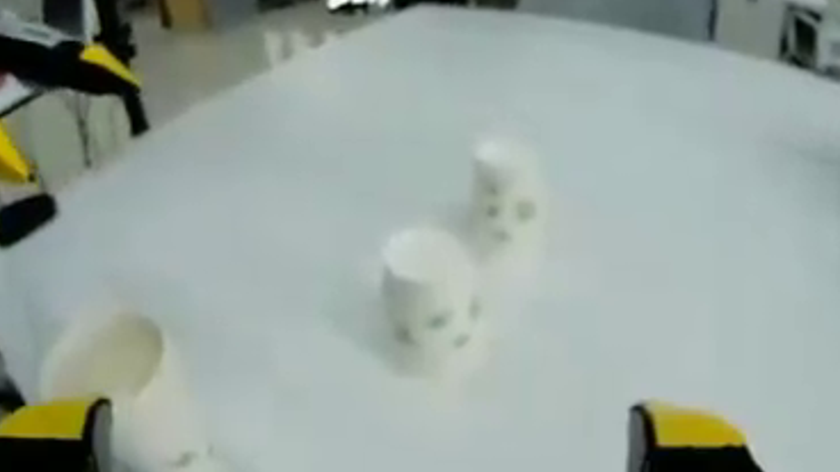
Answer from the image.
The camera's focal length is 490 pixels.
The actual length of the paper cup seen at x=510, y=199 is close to 8.8 centimetres.
